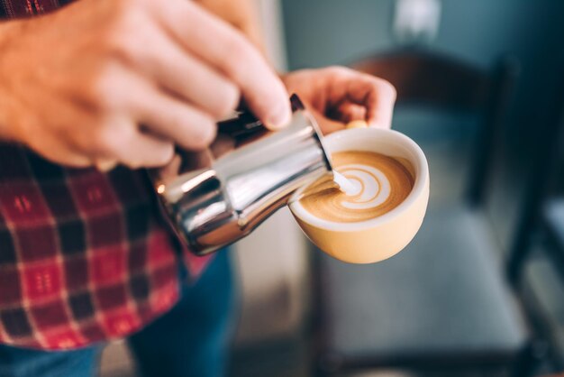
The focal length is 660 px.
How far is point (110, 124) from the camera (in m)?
0.38
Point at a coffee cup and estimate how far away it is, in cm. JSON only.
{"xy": [381, 225], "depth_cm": 44.9}
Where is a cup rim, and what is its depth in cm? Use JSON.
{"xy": [386, 216], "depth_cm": 45.3}
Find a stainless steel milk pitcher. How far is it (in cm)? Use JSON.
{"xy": [242, 180], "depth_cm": 43.1}
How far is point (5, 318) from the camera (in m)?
0.65
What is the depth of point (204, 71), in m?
0.38
